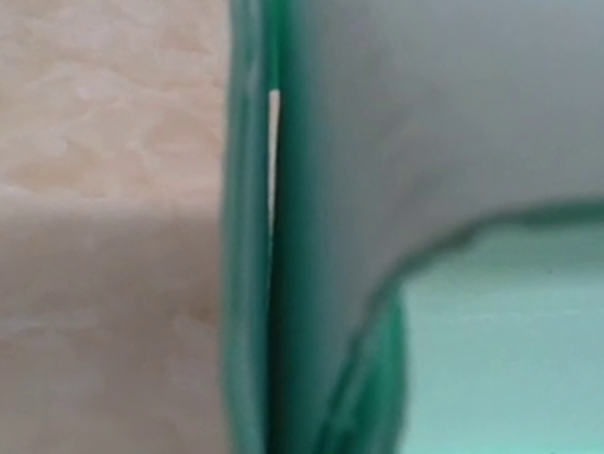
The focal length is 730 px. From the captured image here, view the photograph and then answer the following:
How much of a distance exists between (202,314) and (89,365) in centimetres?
4.0

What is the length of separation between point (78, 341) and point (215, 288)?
4.8 centimetres

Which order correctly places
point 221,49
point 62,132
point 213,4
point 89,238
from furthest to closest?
point 213,4 → point 221,49 → point 62,132 → point 89,238

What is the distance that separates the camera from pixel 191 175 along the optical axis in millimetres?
269

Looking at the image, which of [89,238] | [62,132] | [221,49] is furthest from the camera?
[221,49]

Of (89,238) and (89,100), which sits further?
(89,100)

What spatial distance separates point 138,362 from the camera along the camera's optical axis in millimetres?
210

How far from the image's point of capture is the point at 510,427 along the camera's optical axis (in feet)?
0.412

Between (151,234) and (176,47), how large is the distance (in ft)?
0.363

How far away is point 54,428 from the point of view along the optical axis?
18.9 centimetres

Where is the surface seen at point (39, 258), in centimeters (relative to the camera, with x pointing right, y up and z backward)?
(-8.2, -1.0, -22.4)

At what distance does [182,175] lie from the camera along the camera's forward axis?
26.8 cm

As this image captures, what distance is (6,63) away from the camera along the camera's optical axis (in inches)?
11.00

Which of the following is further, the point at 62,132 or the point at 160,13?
the point at 160,13

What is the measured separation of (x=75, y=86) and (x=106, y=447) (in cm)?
15.2

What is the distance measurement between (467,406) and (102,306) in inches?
5.25

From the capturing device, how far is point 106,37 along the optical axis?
1.015 feet

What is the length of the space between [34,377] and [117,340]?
2.6 centimetres

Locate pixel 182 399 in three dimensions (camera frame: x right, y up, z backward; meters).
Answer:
(-0.034, -0.050, -0.207)

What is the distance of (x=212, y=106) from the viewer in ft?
0.980

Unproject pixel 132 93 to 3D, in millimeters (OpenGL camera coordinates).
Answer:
(-67, 53, -290)

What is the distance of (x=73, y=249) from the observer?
23.0cm

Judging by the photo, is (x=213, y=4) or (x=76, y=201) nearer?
(x=76, y=201)
